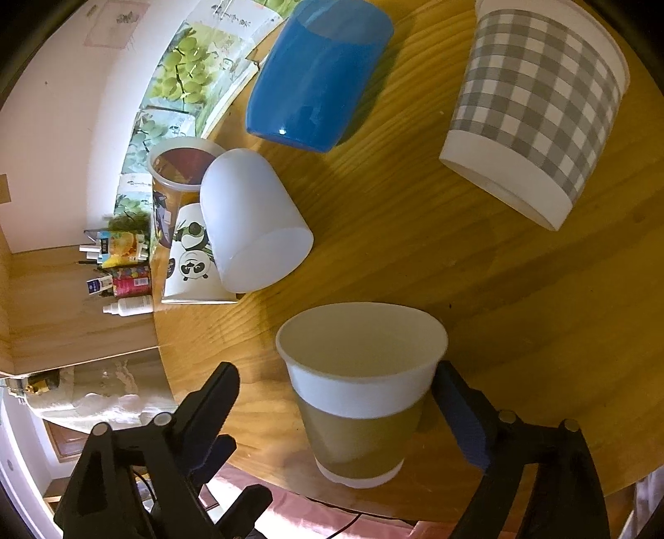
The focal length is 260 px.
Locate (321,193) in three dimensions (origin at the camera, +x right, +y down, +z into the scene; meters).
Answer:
(-0.009, -0.065, 0.159)

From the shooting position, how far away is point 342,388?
83 millimetres

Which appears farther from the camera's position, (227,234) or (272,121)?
(227,234)

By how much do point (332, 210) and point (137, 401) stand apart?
2.284ft

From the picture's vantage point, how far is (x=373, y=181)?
136 mm

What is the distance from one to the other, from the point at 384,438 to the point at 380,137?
157mm

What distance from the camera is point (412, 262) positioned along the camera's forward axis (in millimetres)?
128

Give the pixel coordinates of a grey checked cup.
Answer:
[535,108]

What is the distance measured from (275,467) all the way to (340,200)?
28.7 centimetres

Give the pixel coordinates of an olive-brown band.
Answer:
[361, 439]

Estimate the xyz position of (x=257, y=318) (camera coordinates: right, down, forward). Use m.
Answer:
(-0.069, 0.022, 0.216)

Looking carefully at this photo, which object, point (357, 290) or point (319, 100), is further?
point (357, 290)

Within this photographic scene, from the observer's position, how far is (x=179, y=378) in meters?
0.426

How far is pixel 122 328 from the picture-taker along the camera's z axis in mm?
451

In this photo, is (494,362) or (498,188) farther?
(494,362)

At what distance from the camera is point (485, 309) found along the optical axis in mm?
108

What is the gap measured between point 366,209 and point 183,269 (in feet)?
0.485

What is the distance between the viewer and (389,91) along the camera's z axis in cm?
11.9

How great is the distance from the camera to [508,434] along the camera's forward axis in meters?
0.058
